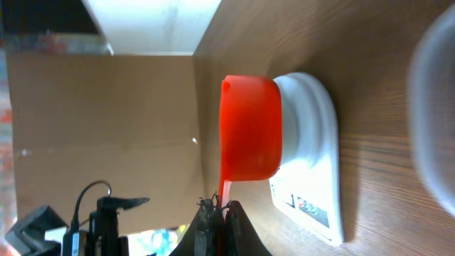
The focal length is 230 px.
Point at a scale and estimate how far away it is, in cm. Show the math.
Location: (306, 180)
Endpoints: (299, 72), (307, 228)
Apparent size = √((307 − 299)² + (228 − 72)²) = 156 px
Real size ≈ 22.1 cm
Depth = focal length × real size ÷ apparent size = 230 × 22.1 ÷ 156 = 32.6 cm
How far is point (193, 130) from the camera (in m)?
1.12
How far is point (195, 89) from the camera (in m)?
1.13
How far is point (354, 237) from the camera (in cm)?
26.9
